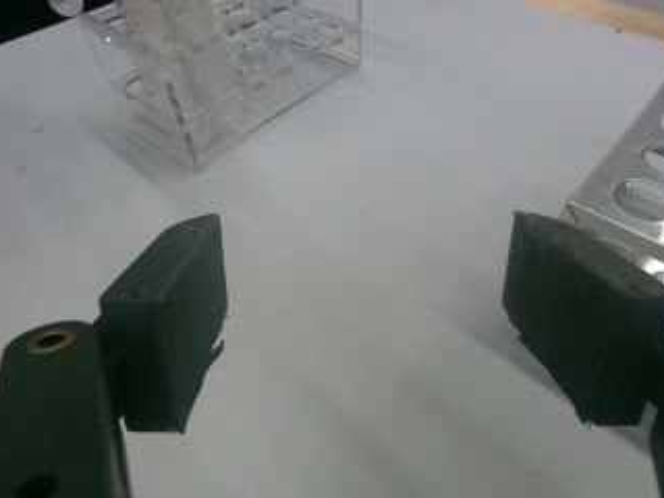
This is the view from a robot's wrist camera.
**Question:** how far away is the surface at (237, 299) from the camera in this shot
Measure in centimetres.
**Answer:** ~21.4 centimetres

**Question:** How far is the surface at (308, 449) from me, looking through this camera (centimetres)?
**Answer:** ~17.0 centimetres

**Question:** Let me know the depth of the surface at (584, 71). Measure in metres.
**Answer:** ~0.321 metres

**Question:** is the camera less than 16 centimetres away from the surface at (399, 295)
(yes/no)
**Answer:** no

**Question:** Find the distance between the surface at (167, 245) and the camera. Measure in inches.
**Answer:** ~3.4 inches

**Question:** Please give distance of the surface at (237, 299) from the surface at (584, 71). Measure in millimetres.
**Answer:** ~292 millimetres

